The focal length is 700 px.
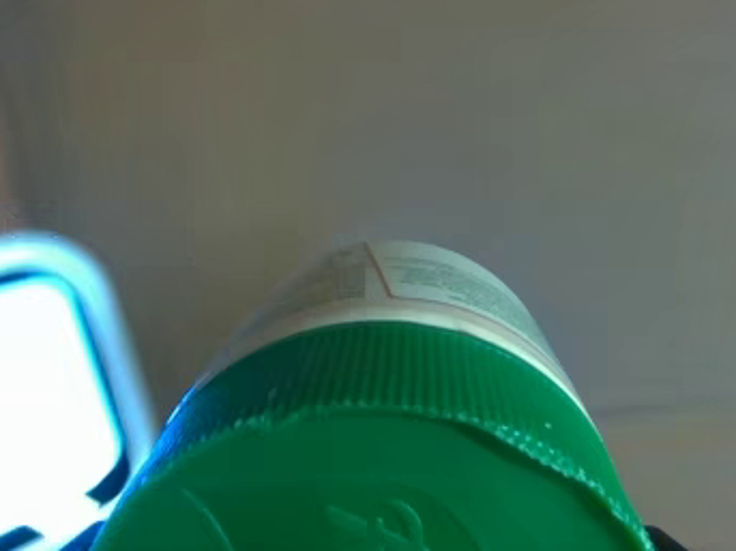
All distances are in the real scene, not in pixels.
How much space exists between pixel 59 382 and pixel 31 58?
0.580ft

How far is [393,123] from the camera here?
23.4cm

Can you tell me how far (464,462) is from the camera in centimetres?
6.7

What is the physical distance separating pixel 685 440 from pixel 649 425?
0.011m

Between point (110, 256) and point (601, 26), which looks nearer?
point (601, 26)

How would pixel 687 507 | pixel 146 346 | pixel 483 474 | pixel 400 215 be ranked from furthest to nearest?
pixel 146 346 → pixel 400 215 → pixel 687 507 → pixel 483 474

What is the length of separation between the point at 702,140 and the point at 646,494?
0.102 metres

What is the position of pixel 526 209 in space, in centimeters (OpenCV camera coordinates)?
(4.9, -2.0, 21.3)

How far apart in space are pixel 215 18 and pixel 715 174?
0.185m

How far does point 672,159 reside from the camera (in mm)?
194

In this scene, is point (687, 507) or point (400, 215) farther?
point (400, 215)

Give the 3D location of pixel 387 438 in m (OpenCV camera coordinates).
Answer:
(0.002, 0.016, 0.067)

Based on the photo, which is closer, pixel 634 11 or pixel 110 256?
pixel 634 11

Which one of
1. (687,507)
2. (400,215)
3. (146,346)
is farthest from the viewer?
(146,346)

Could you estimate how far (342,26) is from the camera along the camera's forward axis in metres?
0.242

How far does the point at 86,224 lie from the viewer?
29.6 cm

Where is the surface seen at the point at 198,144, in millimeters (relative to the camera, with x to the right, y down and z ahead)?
(-64, -50, 272)

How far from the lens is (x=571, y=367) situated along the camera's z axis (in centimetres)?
20.7

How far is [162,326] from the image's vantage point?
0.280 meters

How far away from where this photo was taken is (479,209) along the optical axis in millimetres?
220

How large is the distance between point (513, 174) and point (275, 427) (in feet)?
0.539

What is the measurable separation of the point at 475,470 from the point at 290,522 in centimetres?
1.9

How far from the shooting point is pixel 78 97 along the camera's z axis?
29.7 centimetres
